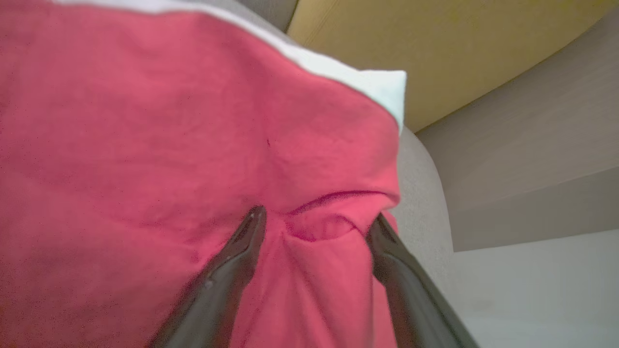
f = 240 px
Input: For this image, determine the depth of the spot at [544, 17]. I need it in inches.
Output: 10.3in
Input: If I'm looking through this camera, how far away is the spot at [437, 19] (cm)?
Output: 28.3cm
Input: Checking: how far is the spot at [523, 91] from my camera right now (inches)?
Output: 13.8in
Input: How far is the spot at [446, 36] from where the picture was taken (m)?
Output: 0.298m
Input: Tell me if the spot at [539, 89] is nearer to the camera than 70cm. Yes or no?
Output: yes
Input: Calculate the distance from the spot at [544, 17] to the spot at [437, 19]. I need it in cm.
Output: 12.4cm
